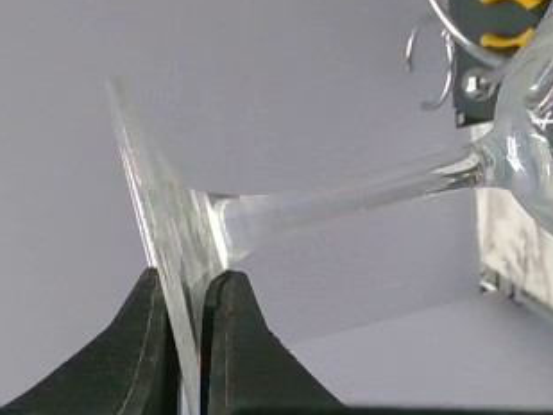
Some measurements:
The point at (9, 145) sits 67.1 centimetres from the camera.
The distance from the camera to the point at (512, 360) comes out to 74.5 centimetres.
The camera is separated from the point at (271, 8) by 70.5 centimetres.
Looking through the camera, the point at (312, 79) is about 74.0 centimetres away.
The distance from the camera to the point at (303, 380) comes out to 8.9 centimetres.
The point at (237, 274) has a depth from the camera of 13.7 centimetres.
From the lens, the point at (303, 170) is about 76.8 centimetres away.
